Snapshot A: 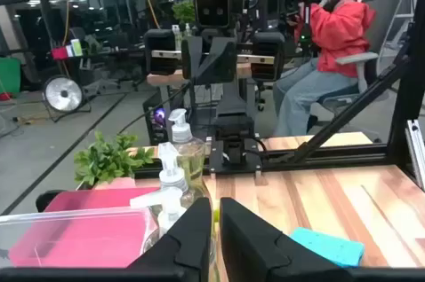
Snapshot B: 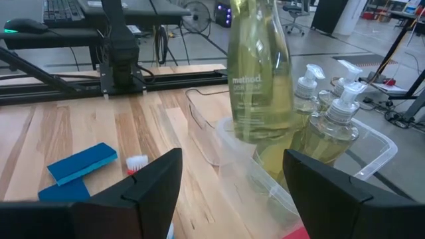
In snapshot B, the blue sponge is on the left.
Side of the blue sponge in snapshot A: right.
